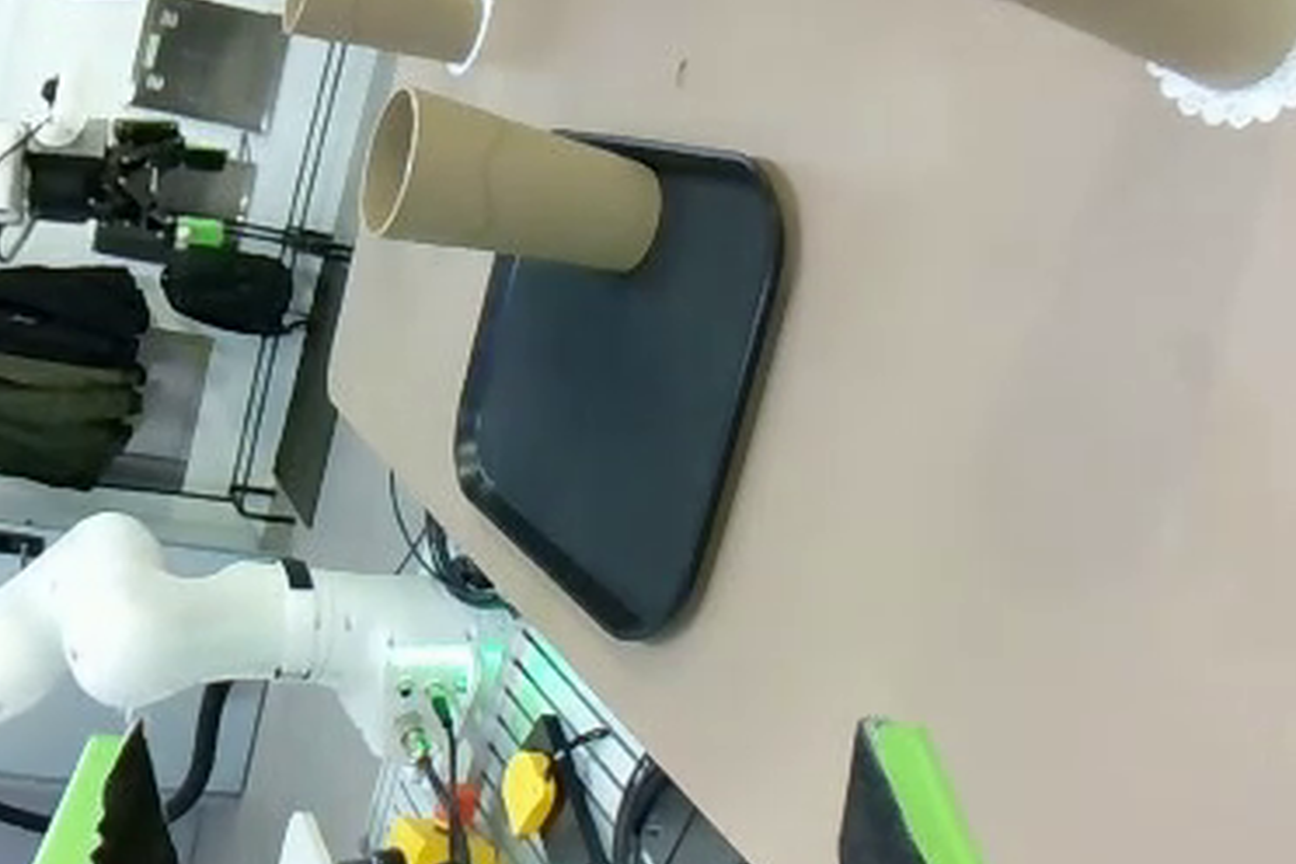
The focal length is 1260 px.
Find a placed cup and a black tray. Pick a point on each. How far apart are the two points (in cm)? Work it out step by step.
Placed cup: at (479, 179), depth ~ 66.1 cm
Black tray: at (611, 381), depth ~ 74.4 cm
Gap in the image plane ~ 13.1 cm
Depth gap = 74.4 - 66.1 = 8.3 cm
Total distance = sqrt(gap in the image plane**2 + depth gap**2) = sqrt(13.1**2 + 8.3**2) = 15.5 cm
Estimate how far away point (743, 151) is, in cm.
65.1
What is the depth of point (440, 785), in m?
1.111
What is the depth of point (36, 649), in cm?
107.4
